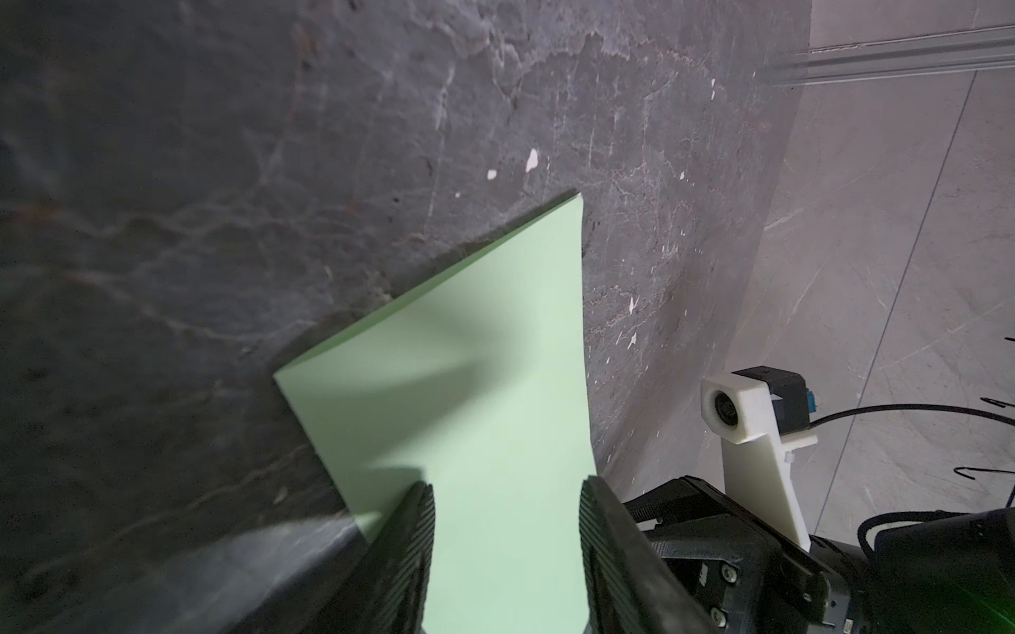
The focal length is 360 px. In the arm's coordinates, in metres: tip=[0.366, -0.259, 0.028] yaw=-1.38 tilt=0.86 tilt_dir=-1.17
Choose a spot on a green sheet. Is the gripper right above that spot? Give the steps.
Green sheet: pixel (442, 392)
Spot straight below the gripper: (459, 472)
Error right in the image ≈ -0.006 m
Error up in the image ≈ 0.029 m
Image right, in the arm's axes = (cos(yaw), sin(yaw)) = (cos(-1.38), sin(-1.38)) = (0.190, -0.982)
Image up, in the arm's axes = (-sin(yaw), cos(yaw)) = (0.982, 0.190)
Move = error right × image right + error up × image up = -0.006 × (0.190, -0.982) + 0.029 × (0.982, 0.190) = (0.027, 0.011) m
New position = tip + move = (0.366, -0.259) + (0.027, 0.011) = (0.393, -0.248) m
Length of the move = √(0.027² + 0.011²) = 0.029 m
Lined up (within 0.02 m)? 0.029 ≥ 0.02, so no
